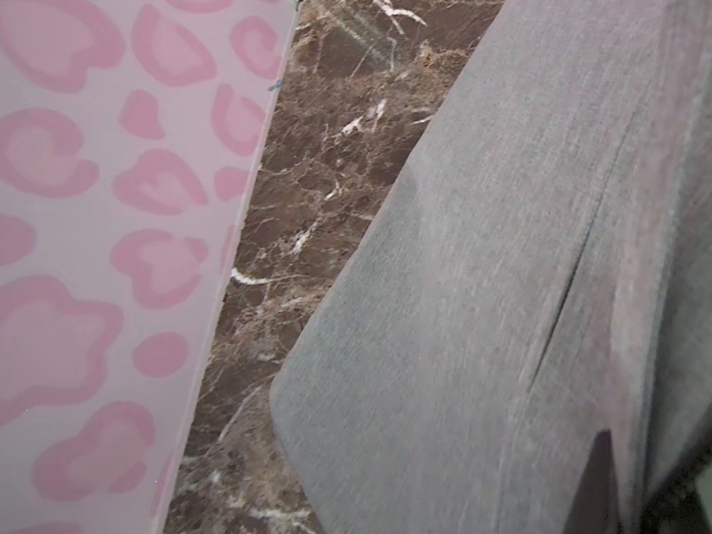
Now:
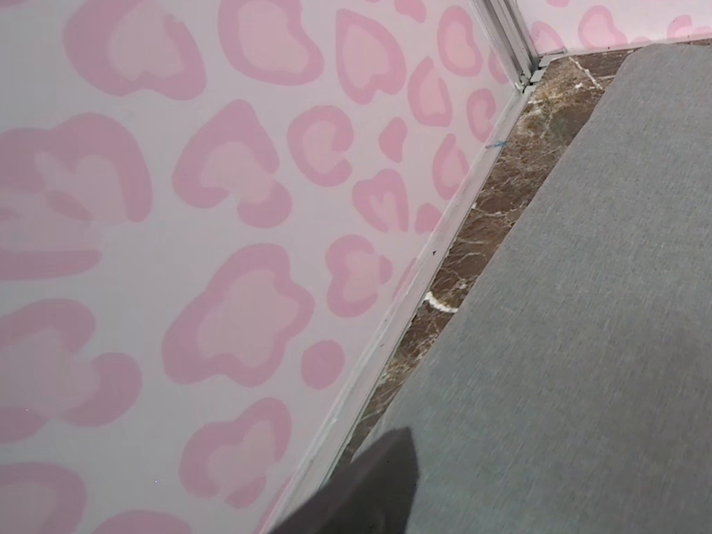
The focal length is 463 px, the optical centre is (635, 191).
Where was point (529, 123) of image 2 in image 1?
[300, 56]
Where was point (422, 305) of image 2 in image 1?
[230, 282]
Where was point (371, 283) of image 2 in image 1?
[186, 267]
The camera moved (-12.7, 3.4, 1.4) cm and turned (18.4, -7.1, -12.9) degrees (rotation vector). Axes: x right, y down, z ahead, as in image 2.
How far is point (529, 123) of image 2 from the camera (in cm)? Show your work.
Match in image 1: (300, 56)
Lens distortion: small, but non-square pixels can throw off triangulation
Estimated depth ≈ 46.7 cm
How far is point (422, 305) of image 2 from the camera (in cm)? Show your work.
Match in image 1: (230, 282)
Lens distortion: small, but non-square pixels can throw off triangulation
Estimated depth ≈ 35.2 cm
